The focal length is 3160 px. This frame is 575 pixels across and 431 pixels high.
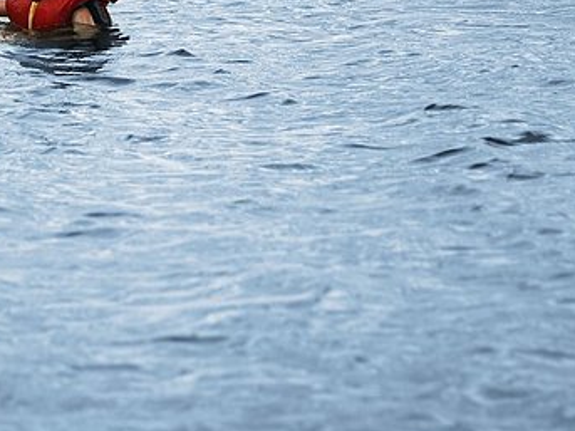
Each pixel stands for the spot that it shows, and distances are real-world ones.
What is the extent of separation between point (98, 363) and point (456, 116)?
6064 mm

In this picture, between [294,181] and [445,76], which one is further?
[445,76]

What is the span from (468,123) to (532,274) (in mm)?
4200

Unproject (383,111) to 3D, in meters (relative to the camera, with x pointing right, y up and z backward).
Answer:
(0.50, 0.55, -16.58)

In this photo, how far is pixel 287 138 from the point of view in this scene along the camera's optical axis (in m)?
15.7

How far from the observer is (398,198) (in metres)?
13.8

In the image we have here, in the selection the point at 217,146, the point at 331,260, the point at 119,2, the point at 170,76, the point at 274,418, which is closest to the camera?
the point at 274,418

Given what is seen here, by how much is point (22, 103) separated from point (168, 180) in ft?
9.93

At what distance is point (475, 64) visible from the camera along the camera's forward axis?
60.3 feet

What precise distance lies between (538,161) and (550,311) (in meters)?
3.49

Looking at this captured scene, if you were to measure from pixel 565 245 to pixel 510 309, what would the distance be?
129 centimetres

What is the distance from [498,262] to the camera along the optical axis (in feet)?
39.9

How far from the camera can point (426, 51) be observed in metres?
19.1

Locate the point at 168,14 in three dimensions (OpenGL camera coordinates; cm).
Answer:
(-81, 138, -2156)

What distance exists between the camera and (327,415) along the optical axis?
32.0 ft

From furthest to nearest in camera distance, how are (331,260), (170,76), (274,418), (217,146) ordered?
(170,76)
(217,146)
(331,260)
(274,418)

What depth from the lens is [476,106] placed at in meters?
16.7

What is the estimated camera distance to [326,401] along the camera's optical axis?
9.92m

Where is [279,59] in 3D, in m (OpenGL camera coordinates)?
(-0.05, 0.93, -18.85)

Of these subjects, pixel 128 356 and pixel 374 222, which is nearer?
pixel 128 356

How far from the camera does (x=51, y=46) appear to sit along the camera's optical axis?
19.9 m

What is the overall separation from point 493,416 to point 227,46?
10154 millimetres

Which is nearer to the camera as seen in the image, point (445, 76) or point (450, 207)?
point (450, 207)
